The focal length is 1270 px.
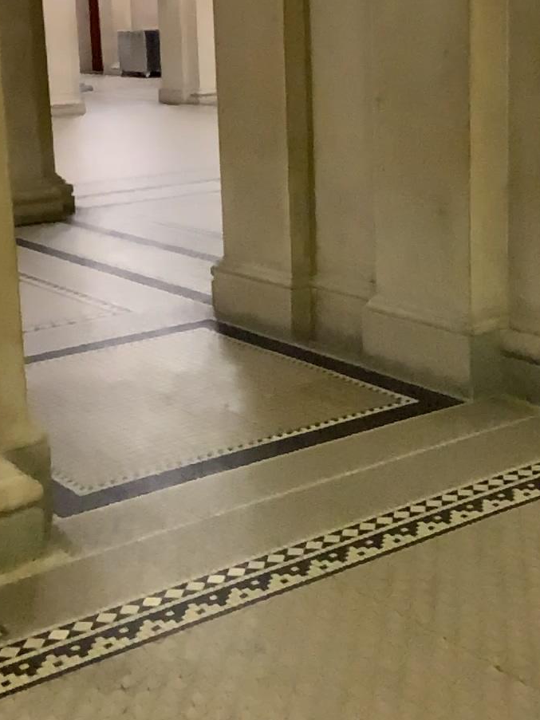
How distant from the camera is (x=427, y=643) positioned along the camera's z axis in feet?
9.50

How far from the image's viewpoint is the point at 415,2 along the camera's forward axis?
4.54m

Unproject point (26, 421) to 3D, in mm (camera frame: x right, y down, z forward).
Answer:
(-694, 173, 3665)

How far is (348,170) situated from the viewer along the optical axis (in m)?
4.94

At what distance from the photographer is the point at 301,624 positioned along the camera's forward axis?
2998 millimetres

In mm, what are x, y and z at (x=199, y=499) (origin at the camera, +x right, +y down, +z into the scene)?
(-205, 403, 3769)

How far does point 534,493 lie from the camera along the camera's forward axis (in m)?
3.72

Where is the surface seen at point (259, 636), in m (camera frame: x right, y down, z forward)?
(-0.02, 0.62, 2.95)

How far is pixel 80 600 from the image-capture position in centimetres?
315

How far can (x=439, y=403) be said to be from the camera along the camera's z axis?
454 centimetres

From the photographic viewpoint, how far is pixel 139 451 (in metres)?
4.17

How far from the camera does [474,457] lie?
3.99m
